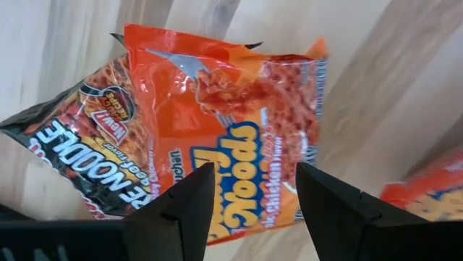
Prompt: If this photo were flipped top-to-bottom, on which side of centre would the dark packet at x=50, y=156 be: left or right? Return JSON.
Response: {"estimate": "left"}

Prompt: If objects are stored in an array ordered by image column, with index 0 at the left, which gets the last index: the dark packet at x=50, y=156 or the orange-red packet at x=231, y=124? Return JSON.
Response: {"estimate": "the orange-red packet"}

